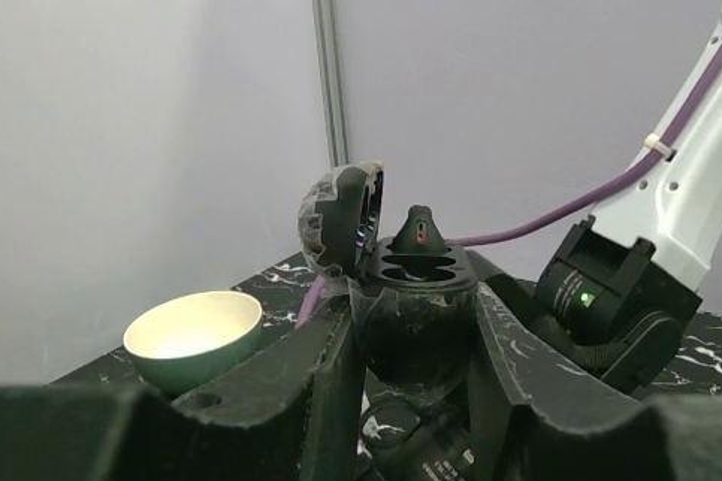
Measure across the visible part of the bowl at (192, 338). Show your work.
Actual size ~ 14.9 cm
Opposite edges: (136, 367), (260, 305)
Size in pixels = sqrt((260 - 136)**2 + (367 - 305)**2) = 139 px
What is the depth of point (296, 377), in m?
0.09
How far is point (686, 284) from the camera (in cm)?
32.5
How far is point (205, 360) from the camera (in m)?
0.61
